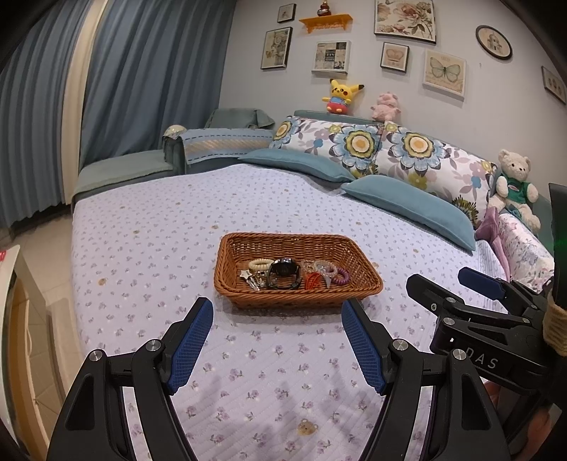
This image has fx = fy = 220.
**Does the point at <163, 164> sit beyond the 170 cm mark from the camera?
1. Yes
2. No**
2

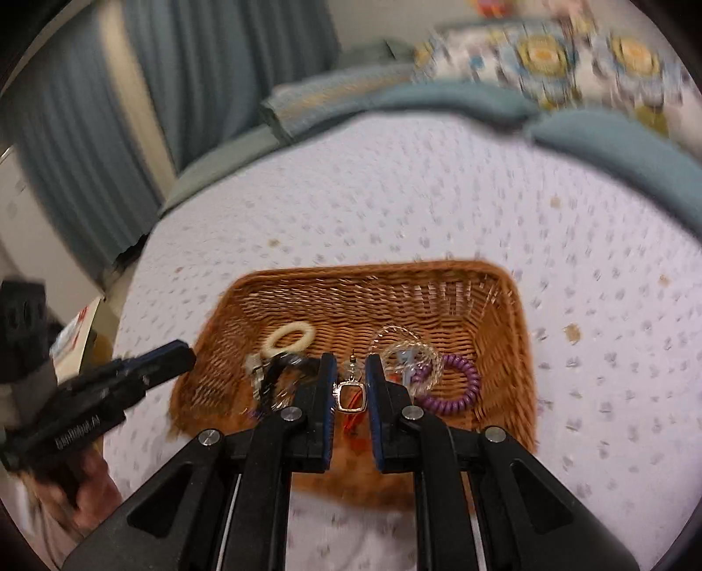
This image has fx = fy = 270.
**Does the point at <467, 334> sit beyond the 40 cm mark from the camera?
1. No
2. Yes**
1

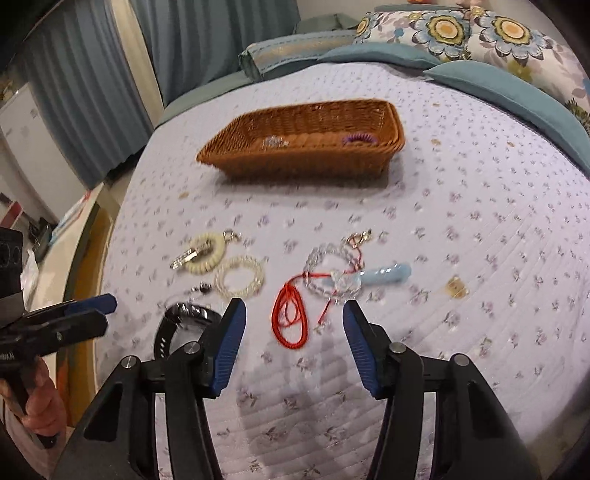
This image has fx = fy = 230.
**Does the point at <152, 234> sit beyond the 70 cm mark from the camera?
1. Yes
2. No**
2

